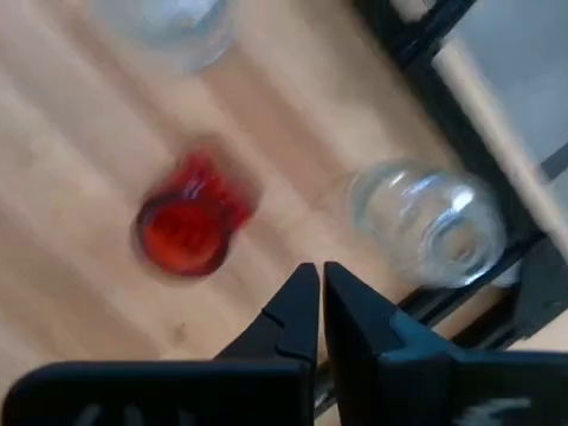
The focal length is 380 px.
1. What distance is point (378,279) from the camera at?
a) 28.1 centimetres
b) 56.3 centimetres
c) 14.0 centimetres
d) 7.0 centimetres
a) 28.1 centimetres
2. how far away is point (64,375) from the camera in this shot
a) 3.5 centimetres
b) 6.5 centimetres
a) 3.5 centimetres
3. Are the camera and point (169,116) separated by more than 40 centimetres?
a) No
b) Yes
a) No
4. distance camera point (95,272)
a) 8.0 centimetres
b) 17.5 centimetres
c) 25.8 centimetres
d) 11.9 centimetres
c) 25.8 centimetres
